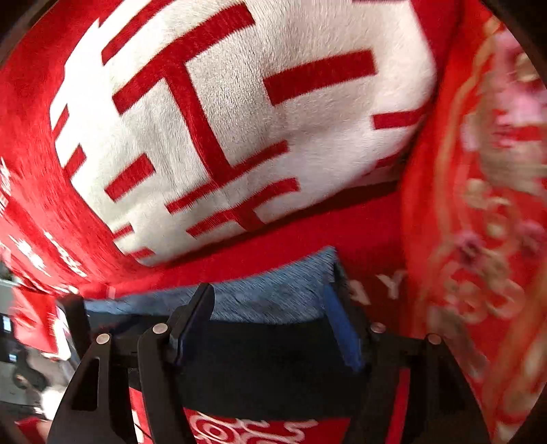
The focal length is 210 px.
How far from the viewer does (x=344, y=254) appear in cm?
19.2

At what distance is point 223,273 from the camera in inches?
9.44

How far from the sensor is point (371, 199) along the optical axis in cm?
19.9

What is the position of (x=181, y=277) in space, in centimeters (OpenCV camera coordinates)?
(-12.4, 6.4, 26.5)

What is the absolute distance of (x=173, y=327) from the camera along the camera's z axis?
0.078m

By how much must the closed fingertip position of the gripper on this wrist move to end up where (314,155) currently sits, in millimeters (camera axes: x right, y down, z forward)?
(34, -98, 32)

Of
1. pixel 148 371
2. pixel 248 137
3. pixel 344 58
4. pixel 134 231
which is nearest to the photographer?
pixel 148 371

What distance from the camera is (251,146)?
0.493 feet

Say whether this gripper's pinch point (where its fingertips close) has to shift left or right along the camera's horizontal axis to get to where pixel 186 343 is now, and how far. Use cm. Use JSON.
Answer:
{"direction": "left", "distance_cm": 3.6}

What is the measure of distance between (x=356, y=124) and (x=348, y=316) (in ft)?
0.442

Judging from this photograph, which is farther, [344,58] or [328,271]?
[328,271]

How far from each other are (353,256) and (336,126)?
0.118 m

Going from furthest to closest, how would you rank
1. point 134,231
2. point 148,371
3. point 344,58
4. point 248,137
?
1. point 134,231
2. point 248,137
3. point 344,58
4. point 148,371

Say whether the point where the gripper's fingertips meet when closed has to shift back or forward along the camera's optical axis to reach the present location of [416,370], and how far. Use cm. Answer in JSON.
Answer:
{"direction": "back", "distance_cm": 7.2}

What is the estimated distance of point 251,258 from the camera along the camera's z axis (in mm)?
232

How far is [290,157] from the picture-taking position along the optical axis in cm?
16.2

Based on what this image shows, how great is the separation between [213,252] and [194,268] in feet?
0.121

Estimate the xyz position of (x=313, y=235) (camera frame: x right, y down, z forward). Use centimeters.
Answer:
(4.3, 0.5, 21.2)

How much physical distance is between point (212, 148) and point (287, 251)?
126mm

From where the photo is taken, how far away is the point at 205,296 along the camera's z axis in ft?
0.356

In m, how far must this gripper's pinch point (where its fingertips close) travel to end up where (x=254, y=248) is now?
0.108

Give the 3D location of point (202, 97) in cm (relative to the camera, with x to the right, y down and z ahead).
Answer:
(-4.6, -9.0, 11.6)

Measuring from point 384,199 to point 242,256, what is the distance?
0.168 meters

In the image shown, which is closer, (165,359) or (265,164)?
(165,359)

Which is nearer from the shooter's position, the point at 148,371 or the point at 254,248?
the point at 148,371

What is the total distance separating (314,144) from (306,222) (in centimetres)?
8.9

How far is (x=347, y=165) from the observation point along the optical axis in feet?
0.549
